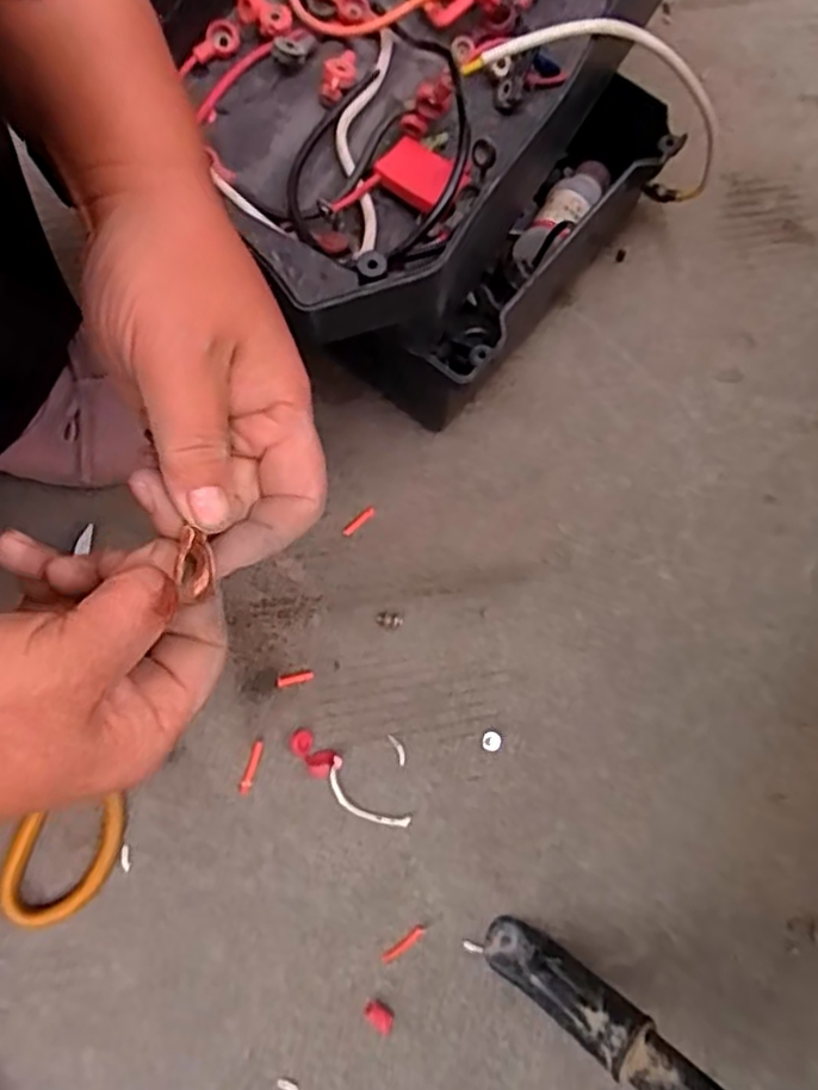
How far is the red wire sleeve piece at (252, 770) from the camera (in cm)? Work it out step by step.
Opposite edges: (260, 739), (243, 794)
True span ≈ 3.2 cm
Span in pixels = √((260 - 243)² + (794 - 739)²) = 58 px
Focal length ≈ 770 px
Depth = focal length · true span / span in pixels = 770 · 3.2 / 58 = 42.5 cm
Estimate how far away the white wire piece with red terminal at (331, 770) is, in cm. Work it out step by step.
Opposite edges: (291, 750), (404, 750)
True span ≈ 6.1 cm
Span in pixels = 404 - 291 = 113 px
Depth = focal length · true span / span in pixels = 770 · 6.1 / 113 = 41.6 cm
